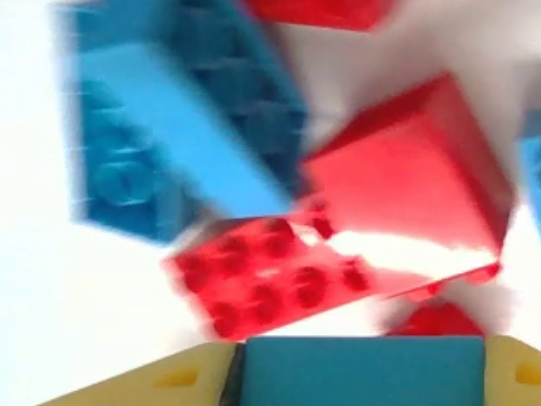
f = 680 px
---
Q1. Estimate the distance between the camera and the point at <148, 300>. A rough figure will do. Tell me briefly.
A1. 24 centimeters from the camera.

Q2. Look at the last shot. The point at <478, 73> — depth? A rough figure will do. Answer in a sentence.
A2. It's roughly 16 centimeters from the lens.

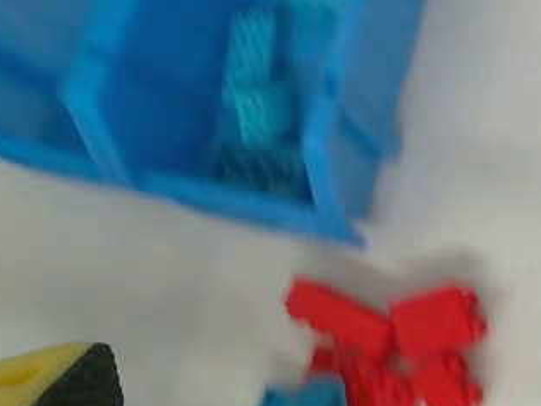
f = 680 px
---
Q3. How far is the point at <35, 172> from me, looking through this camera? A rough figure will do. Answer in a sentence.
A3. The point at <35, 172> sits about 54 centimeters away.

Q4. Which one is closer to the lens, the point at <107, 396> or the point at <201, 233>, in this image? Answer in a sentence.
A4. It looks like the point at <107, 396> is nearer.

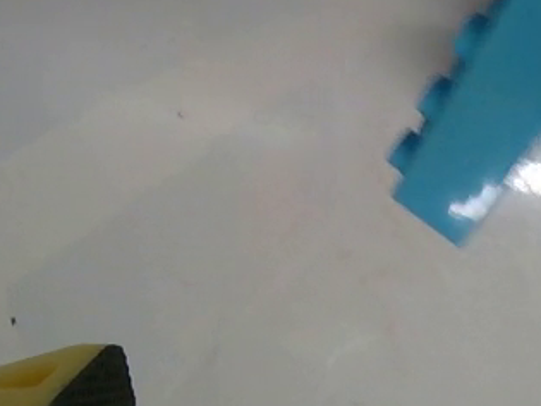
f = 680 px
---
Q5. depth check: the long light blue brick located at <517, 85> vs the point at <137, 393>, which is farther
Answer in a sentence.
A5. My answer is the point at <137, 393>.

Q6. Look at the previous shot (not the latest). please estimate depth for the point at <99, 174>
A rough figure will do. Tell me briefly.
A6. Depth: 44 centimeters.

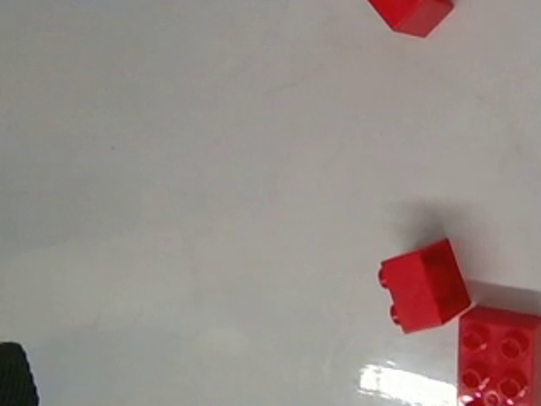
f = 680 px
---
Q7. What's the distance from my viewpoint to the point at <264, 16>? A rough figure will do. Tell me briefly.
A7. 35 centimeters from the camera.

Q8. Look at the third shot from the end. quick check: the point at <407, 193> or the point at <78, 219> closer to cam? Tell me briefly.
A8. Closer: the point at <407, 193>

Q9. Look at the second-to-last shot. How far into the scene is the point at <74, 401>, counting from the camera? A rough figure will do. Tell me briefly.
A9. 8 centimeters or so.

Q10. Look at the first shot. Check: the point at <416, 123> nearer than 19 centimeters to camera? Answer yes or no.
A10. Yes

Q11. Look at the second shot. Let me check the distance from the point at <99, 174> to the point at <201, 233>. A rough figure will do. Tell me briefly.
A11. Just about 8 centimeters.

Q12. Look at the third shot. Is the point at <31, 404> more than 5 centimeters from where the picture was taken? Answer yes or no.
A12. Yes

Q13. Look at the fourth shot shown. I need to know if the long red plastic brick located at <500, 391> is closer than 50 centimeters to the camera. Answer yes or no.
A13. Yes

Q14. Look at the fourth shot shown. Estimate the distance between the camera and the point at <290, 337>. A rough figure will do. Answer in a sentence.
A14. The depth is 36 centimeters.

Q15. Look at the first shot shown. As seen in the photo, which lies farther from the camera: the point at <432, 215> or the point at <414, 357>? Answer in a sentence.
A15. The point at <432, 215> is the farther one.

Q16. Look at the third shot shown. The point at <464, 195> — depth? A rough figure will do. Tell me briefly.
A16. Estimated at 14 centimeters.

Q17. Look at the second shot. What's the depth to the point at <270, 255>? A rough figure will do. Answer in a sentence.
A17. Its depth is about 43 centimeters.

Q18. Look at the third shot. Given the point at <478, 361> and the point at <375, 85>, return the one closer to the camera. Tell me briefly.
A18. The point at <375, 85>.

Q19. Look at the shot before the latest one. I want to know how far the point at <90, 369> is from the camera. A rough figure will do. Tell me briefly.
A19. Roughly 9 centimeters from the viewpoint.

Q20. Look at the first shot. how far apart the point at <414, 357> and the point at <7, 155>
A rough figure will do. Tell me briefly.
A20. Approximately 19 centimeters.

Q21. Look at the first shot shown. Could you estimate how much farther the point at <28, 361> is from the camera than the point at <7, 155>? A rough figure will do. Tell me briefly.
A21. Roughly 5 centimeters.

